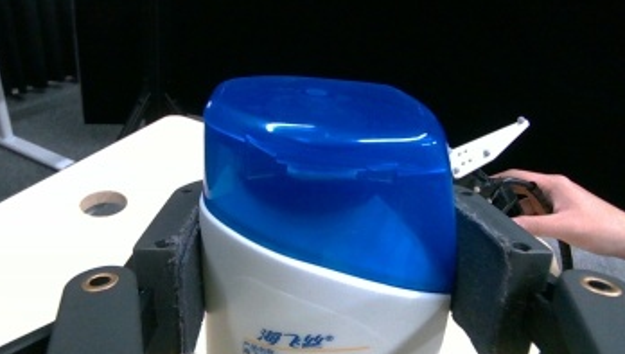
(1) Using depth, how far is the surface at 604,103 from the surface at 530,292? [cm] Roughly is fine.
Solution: 134
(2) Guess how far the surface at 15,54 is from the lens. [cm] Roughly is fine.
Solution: 182
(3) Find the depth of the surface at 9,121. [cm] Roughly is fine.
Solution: 168
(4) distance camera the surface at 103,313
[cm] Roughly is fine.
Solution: 6
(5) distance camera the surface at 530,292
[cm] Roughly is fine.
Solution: 7
